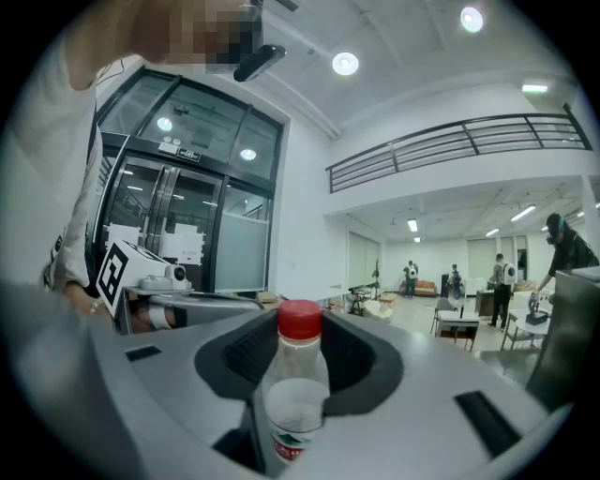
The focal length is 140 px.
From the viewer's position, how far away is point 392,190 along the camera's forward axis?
2169mm

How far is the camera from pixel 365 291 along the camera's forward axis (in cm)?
425.2

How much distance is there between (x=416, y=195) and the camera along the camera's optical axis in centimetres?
190.7

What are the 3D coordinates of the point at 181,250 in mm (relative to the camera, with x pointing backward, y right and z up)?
(-1577, -1674, -136)

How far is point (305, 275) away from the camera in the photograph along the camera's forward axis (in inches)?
108.75

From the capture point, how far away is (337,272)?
11.732 feet

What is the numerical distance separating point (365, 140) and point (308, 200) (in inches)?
83.19

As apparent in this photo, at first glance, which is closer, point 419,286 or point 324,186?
point 324,186

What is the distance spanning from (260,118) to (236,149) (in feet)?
4.00

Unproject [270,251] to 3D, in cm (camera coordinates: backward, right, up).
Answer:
(-247.8, -58.9, -19.5)

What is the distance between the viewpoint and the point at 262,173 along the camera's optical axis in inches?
101.72

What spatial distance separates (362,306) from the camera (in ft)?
11.70

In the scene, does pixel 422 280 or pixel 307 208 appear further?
pixel 422 280

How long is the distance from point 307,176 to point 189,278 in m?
2.92

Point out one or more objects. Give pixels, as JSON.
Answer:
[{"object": "dark liner", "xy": [375, 375]}]

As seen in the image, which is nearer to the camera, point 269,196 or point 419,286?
point 269,196

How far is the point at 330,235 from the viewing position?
3425mm

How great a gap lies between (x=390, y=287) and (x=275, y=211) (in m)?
6.67
